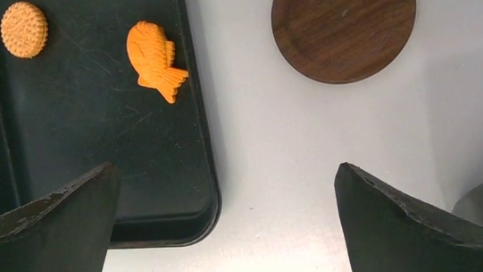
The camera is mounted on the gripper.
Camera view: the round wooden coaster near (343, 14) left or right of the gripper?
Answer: Right
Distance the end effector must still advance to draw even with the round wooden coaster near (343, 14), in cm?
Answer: 12.5 cm
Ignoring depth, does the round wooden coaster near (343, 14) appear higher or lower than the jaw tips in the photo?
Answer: Higher
